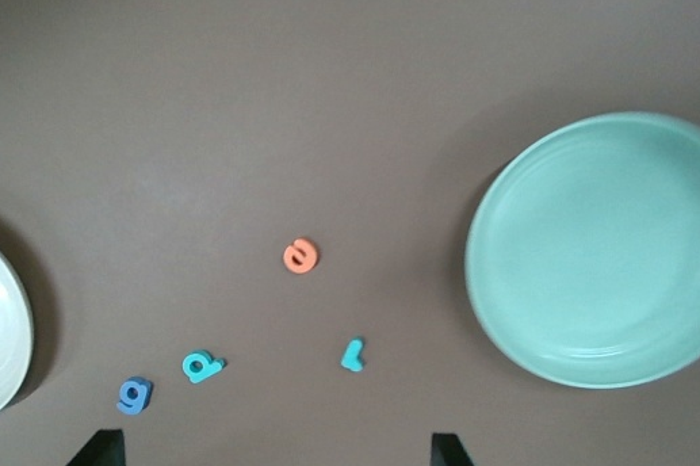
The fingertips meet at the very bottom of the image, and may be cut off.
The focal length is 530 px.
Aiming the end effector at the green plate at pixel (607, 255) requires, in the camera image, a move up.
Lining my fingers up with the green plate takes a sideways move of 0.230 m to the right.
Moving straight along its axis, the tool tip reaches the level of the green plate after 0.229 m.
